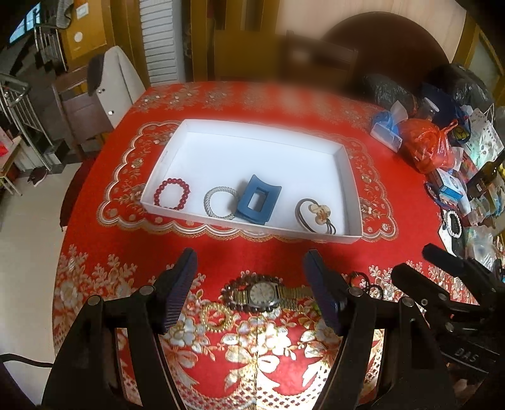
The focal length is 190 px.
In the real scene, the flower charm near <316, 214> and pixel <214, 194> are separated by 6.6 in, point to point.
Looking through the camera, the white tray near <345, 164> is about 13.7 in away.
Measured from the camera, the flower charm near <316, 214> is 12.0 in away.
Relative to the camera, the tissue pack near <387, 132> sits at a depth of 16.7 in.
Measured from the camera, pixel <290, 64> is 28.8 in away.
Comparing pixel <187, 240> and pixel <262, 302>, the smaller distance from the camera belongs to pixel <262, 302>.
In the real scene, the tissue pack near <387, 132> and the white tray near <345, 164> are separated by 9.9 in, point to point.
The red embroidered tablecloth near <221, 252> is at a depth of 10.4 in.
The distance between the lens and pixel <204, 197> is 12.0 in.
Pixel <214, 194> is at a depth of 12.1 in.
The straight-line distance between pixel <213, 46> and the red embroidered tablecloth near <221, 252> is 39.3 in.
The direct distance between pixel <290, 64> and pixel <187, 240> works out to 35.6 in.
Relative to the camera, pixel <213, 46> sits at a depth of 28.6 in.
